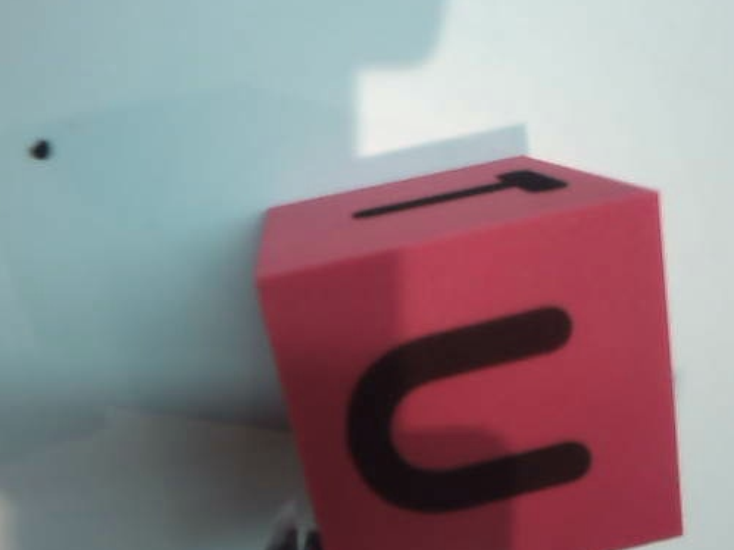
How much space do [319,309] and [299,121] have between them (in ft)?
0.180

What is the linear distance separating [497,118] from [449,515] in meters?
0.075

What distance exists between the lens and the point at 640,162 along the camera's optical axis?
0.443 ft

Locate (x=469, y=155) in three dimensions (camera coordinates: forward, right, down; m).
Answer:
(0.131, 0.020, -0.023)

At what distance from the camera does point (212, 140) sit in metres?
0.125

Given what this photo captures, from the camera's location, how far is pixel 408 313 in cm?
8.4

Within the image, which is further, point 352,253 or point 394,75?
point 394,75

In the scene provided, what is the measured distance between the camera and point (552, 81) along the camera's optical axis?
5.10 inches

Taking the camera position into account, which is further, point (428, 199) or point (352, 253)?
point (428, 199)

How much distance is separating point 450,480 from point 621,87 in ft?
0.278

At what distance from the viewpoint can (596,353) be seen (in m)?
0.089

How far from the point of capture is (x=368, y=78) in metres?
0.126

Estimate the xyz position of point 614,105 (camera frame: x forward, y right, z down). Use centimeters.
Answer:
(13.2, 4.8, -3.3)

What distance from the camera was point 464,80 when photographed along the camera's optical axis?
5.02 inches

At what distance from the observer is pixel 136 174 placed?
125 mm

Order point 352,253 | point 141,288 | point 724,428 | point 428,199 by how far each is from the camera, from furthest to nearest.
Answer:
1. point 724,428
2. point 141,288
3. point 428,199
4. point 352,253

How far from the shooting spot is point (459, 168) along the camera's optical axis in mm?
131

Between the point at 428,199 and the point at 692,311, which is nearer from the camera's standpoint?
the point at 428,199

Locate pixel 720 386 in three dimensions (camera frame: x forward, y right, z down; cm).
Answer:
(14.9, 7.8, 2.5)

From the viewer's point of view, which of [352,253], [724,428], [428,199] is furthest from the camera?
[724,428]

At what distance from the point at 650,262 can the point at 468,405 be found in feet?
0.098

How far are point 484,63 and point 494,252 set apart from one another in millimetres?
57

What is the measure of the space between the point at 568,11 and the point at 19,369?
0.125 m
